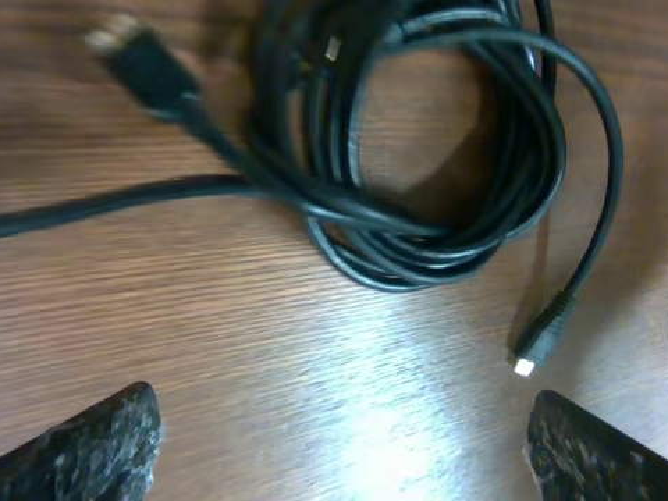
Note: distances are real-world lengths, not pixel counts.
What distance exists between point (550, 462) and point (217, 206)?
119 mm

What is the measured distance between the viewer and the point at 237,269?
16.0 centimetres

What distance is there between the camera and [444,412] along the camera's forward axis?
0.692 ft

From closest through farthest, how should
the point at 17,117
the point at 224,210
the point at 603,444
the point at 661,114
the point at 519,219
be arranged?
the point at 603,444, the point at 17,117, the point at 224,210, the point at 519,219, the point at 661,114

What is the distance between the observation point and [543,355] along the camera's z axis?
0.222 meters

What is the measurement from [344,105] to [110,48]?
70 mm

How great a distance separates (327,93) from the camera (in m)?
0.144

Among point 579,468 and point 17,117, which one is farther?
point 17,117

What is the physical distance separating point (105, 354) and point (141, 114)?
0.077m

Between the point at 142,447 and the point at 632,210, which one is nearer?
the point at 142,447

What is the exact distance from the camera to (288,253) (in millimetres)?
166

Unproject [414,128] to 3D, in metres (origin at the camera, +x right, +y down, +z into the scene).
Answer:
(0.031, -0.048, 0.176)

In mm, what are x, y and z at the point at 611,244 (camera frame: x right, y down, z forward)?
(150, -3, 236)

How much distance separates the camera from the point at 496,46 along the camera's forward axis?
6.39 inches

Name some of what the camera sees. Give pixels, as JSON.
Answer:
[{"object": "coiled cables", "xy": [436, 155]}]

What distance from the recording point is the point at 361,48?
13.9 centimetres

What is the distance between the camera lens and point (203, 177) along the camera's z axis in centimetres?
14.9
